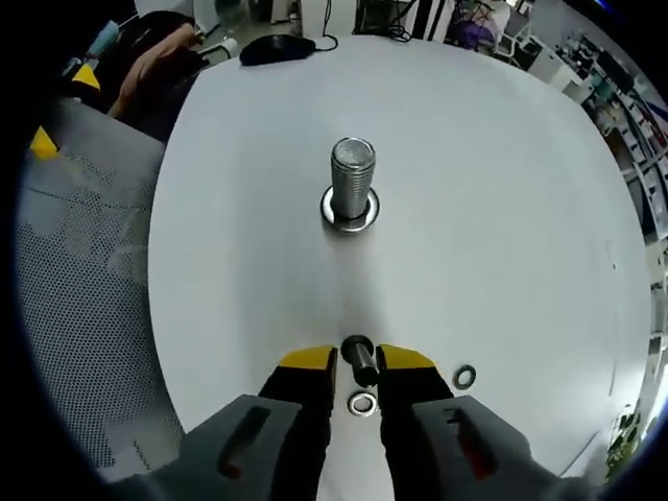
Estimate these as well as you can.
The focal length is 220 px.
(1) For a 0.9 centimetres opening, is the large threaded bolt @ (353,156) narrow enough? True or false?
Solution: false
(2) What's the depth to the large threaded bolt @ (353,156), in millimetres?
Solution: 87 millimetres
